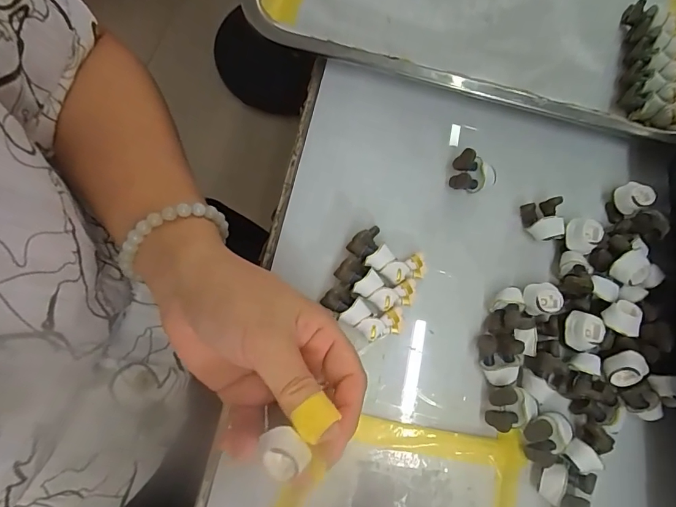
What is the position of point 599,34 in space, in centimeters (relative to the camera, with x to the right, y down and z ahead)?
(20.1, -16.8, 30.5)

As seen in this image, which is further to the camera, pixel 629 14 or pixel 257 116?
pixel 257 116

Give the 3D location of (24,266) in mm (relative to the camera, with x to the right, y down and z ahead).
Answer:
(-133, 6, 199)

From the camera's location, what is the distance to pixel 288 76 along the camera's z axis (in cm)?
118.5

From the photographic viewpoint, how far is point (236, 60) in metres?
1.254

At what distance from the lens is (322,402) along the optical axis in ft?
0.639

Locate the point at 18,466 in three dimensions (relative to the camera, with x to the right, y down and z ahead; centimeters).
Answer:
(-14.1, 9.5, 20.5)

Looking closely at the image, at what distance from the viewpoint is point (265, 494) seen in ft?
0.806

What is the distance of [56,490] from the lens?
0.873 feet

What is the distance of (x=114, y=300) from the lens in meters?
0.264

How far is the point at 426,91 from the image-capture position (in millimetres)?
292

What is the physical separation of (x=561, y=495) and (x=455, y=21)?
0.321m

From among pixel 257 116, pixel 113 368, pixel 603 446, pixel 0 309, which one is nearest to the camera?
pixel 0 309

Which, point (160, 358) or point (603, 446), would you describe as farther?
point (160, 358)

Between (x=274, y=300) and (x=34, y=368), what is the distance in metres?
0.108

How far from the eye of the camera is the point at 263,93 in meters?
1.257

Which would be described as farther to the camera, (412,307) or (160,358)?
(160,358)

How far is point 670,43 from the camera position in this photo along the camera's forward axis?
291mm

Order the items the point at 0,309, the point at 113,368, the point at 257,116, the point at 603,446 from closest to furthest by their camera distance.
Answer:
the point at 0,309
the point at 603,446
the point at 113,368
the point at 257,116

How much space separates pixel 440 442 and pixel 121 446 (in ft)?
0.661

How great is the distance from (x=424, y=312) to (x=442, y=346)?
23 millimetres

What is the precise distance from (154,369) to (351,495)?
15.8 cm

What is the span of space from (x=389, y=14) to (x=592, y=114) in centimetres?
16.3
